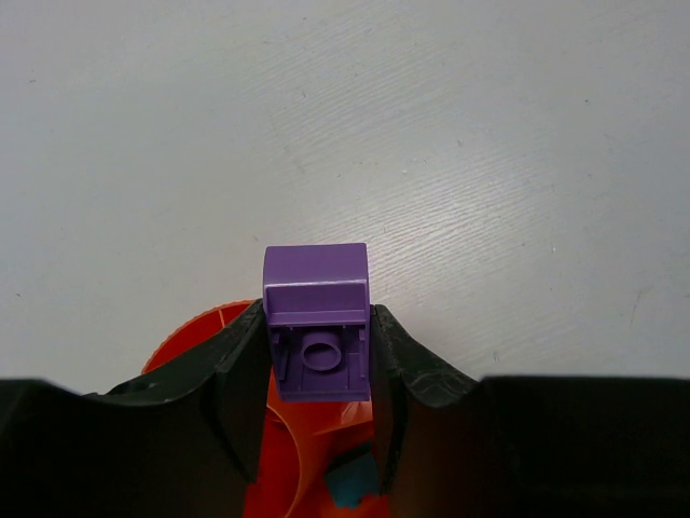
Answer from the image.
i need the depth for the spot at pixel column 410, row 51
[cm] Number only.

32.2

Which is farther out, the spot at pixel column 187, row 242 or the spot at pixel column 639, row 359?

spot at pixel column 187, row 242

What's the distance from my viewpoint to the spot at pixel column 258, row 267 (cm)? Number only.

32.1

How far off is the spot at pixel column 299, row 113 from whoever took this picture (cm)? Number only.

33.2

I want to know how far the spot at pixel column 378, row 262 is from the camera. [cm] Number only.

30.5

